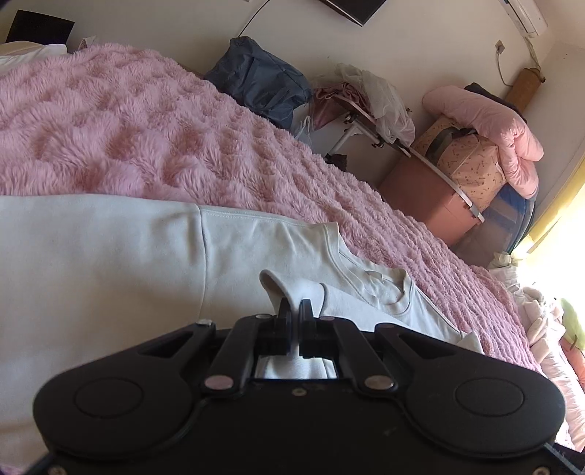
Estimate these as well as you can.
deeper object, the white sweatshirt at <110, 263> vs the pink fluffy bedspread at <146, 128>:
pink fluffy bedspread
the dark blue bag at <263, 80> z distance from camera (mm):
1169
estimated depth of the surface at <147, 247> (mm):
184
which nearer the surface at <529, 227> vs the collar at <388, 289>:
collar at <388, 289>
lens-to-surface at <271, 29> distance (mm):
1163
